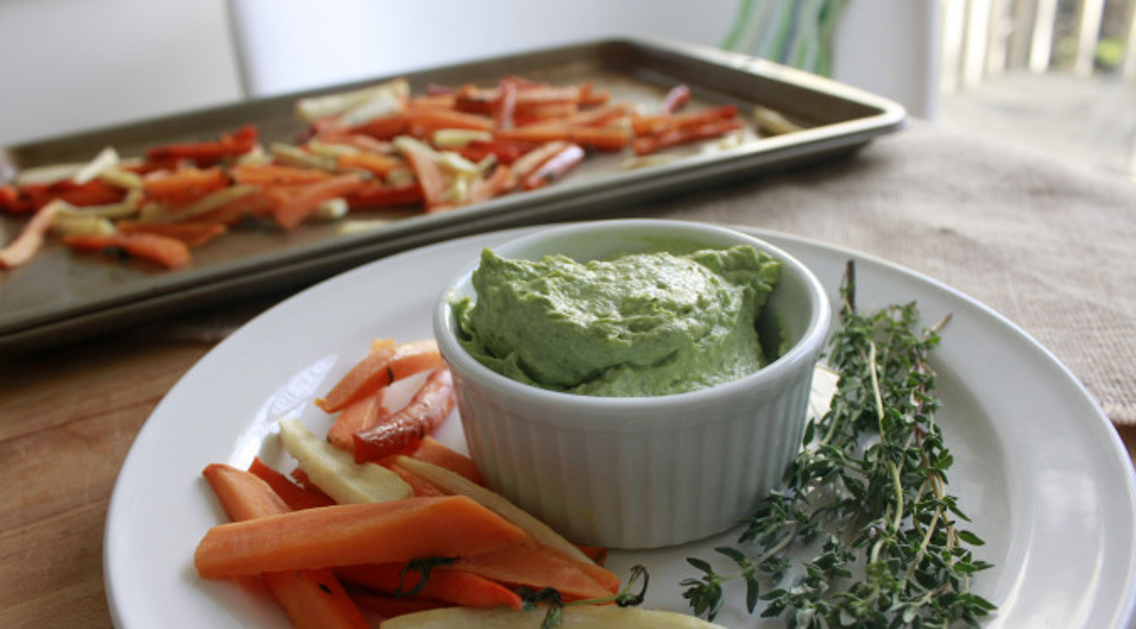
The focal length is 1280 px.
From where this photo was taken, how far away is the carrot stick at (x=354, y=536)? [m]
0.276 m

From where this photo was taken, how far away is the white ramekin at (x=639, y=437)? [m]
0.283 m

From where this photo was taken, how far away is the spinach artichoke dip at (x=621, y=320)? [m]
0.295 m

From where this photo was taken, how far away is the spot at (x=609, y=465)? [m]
0.290 m

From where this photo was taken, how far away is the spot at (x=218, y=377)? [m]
0.344 m

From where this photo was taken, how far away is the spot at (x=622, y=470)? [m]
0.290 m

